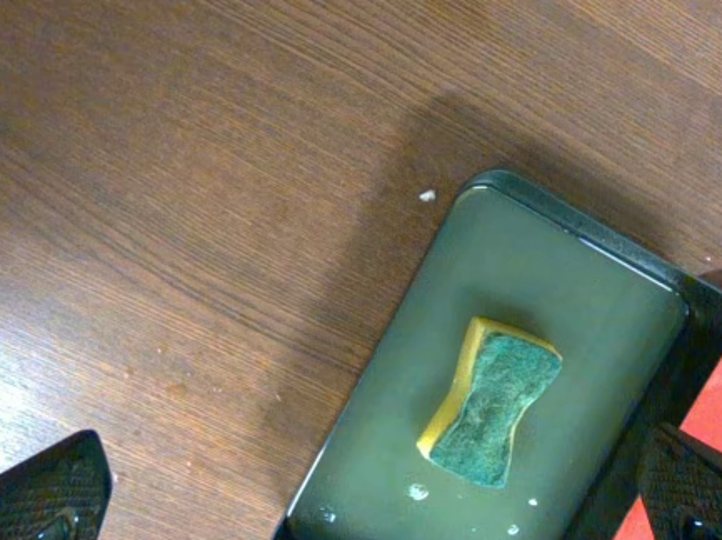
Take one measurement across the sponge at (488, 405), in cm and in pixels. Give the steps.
Real size ≈ 9.6 cm
Edge pixels: (458, 474), (521, 331)
Size in the image = √((521 - 458)² + (474 - 331)²) = 156 px
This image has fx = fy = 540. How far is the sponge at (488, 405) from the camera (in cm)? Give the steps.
Depth = focal length · real size / size in the image = 540 · 9.6 / 156 = 33.2 cm
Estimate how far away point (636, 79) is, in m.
0.341
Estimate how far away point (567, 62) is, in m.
0.337
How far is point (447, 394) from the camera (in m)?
0.350
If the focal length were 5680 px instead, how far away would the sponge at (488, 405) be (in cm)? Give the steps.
Depth = focal length · real size / size in the image = 5680 · 9.6 / 156 = 349.5 cm
